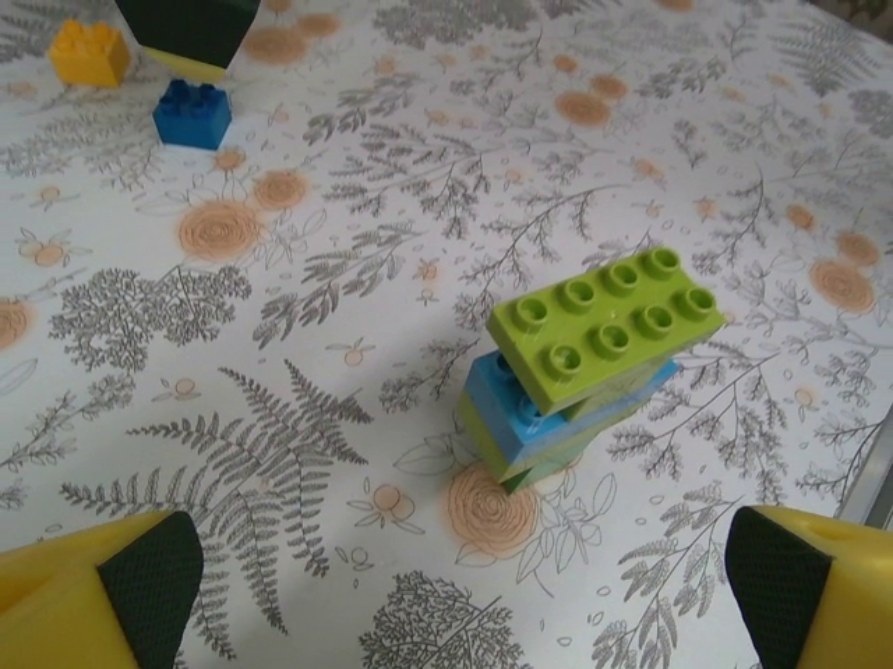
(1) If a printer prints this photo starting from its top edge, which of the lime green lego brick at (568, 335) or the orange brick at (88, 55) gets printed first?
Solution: the orange brick
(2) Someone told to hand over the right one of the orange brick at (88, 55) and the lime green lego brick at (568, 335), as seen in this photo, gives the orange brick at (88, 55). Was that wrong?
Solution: yes
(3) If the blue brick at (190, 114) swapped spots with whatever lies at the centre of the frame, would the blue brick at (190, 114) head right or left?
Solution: right
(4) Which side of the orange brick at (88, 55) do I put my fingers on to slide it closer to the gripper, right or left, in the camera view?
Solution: left
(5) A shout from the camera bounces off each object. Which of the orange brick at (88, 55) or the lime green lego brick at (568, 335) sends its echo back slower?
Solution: the orange brick
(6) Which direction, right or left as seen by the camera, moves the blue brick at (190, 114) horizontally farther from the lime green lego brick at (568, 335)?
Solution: left
